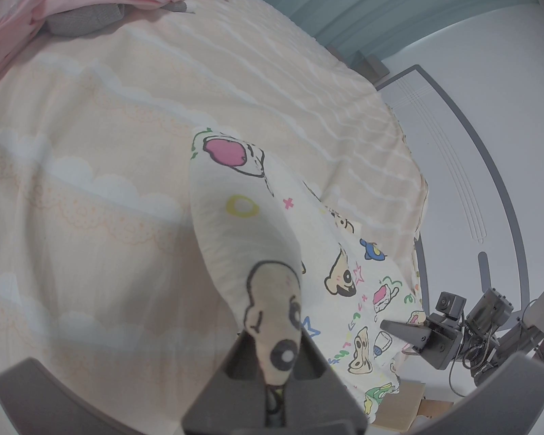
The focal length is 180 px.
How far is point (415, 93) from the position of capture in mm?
718

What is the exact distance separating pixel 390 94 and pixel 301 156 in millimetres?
1205

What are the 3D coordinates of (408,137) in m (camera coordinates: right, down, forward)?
(0.717, -0.425, 0.735)

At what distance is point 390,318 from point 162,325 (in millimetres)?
221

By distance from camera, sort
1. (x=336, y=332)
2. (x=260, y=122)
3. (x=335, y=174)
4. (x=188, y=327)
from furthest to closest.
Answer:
(x=335, y=174)
(x=260, y=122)
(x=336, y=332)
(x=188, y=327)

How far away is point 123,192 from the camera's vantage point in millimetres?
82

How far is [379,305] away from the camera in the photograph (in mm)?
160

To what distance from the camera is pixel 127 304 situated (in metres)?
0.069

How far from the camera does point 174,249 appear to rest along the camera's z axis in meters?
0.093

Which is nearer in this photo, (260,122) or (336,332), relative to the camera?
(336,332)

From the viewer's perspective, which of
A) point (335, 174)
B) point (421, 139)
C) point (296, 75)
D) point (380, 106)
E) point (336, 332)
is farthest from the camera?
point (421, 139)

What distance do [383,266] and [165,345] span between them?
209mm

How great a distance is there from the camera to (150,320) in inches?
2.86

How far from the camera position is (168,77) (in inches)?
4.57

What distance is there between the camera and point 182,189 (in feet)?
0.346

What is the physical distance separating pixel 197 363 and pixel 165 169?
118 millimetres

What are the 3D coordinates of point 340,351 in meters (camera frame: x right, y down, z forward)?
(0.050, 0.098, 0.104)

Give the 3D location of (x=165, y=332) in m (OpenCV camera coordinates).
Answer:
(-0.057, 0.061, 0.074)

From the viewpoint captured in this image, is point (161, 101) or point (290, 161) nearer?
point (161, 101)

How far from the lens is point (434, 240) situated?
1.882 ft

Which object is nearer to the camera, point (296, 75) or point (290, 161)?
point (290, 161)

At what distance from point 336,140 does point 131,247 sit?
1.066 feet

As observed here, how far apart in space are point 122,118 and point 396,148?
1.870ft
